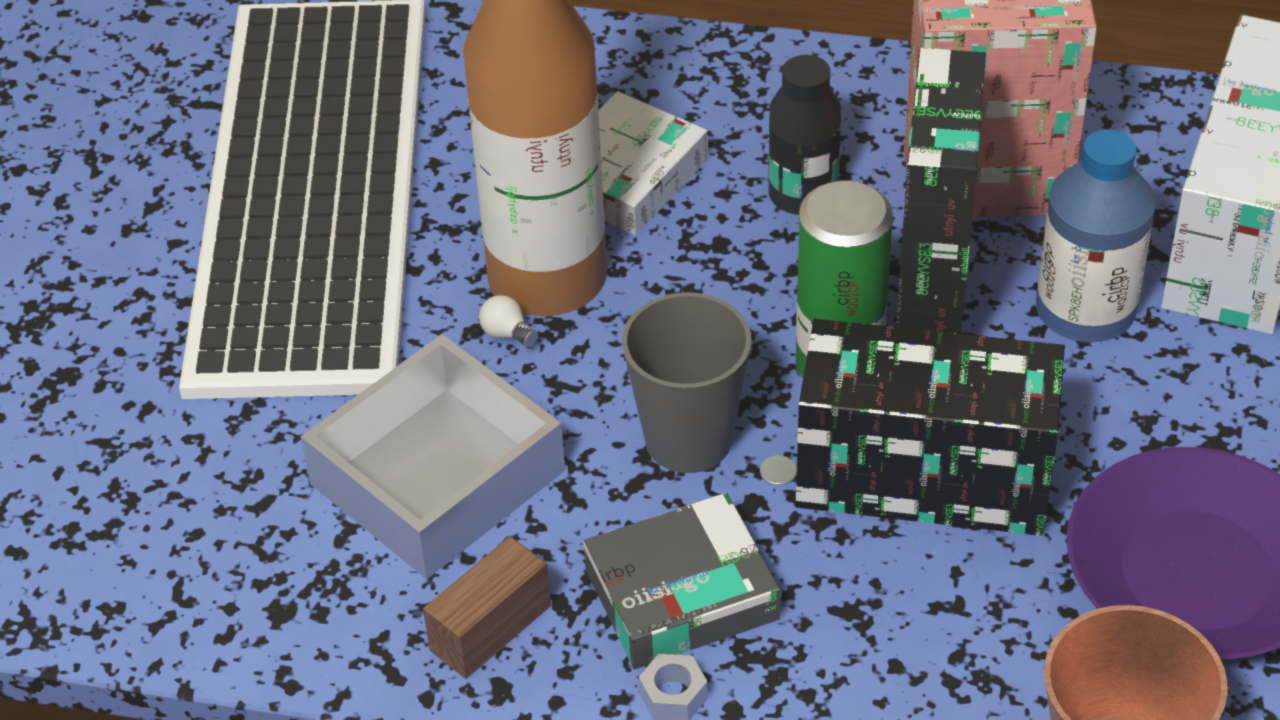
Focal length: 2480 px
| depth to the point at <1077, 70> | 1.5 m |
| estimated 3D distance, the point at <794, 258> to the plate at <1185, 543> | 0.3 m |
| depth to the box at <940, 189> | 1.4 m |
